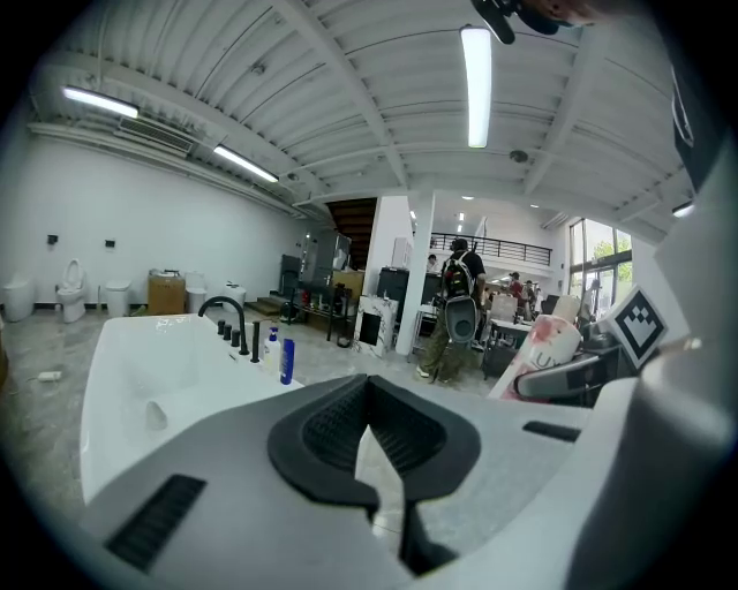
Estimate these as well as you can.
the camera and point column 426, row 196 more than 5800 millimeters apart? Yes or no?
no

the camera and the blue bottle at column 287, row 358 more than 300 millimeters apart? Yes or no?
yes

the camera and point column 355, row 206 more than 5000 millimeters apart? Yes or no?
no

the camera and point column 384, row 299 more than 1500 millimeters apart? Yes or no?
yes

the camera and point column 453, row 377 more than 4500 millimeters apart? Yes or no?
no

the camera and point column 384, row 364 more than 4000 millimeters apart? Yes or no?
no

